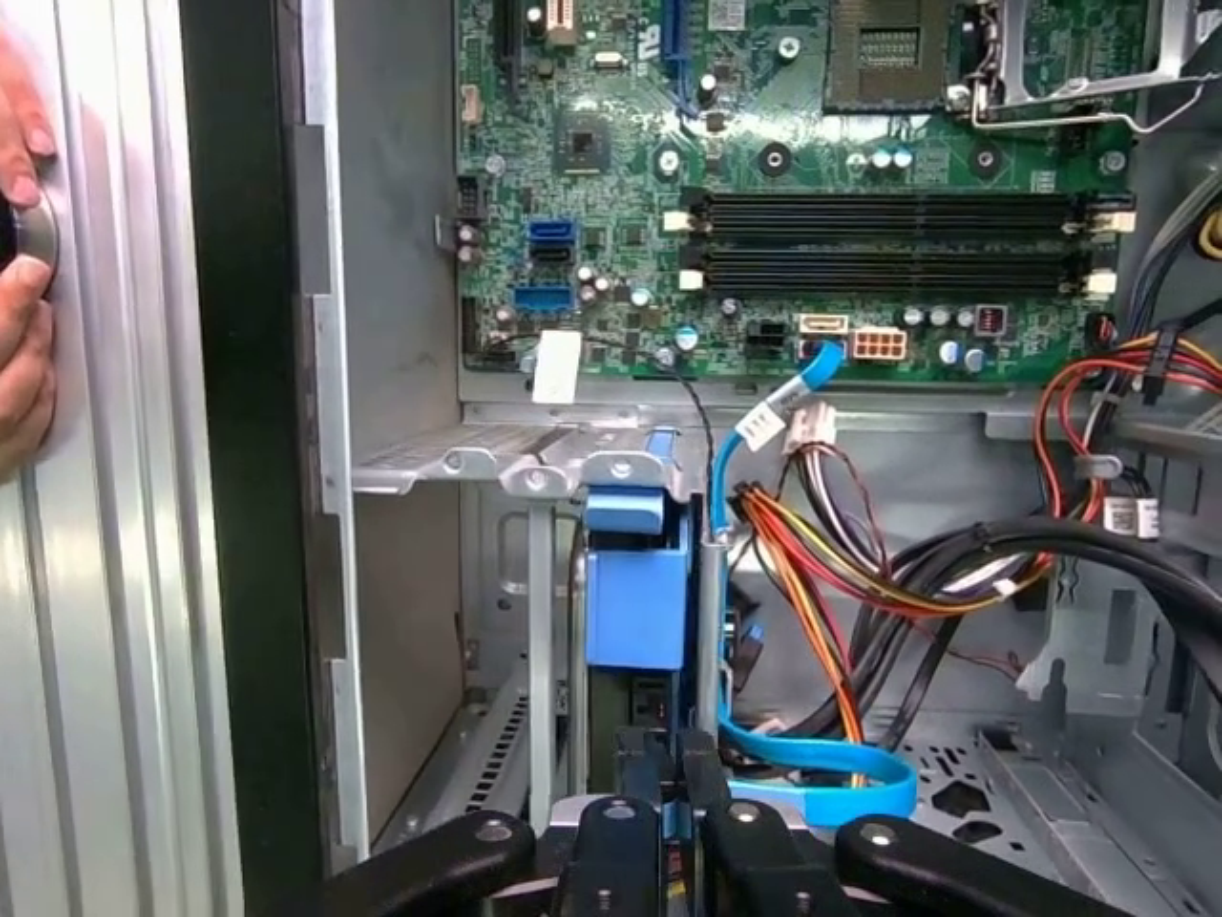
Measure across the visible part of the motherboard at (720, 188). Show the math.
True size ≈ 24.1 cm
Edges: (459, 184), (1127, 195)
Size in pixels = √((1127 - 459)² + (195 - 184)²) = 668 px
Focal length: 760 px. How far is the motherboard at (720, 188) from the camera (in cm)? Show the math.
Depth = focal length × true size / size in pixels = 760 × 24.1 / 668 = 27.4 cm
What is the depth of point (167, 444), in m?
0.344
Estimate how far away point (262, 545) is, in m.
0.155
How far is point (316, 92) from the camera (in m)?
0.145
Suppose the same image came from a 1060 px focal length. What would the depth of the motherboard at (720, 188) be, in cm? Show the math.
Depth = focal length × true size / size in pixels = 1060 × 24.1 / 668 = 38.2 cm
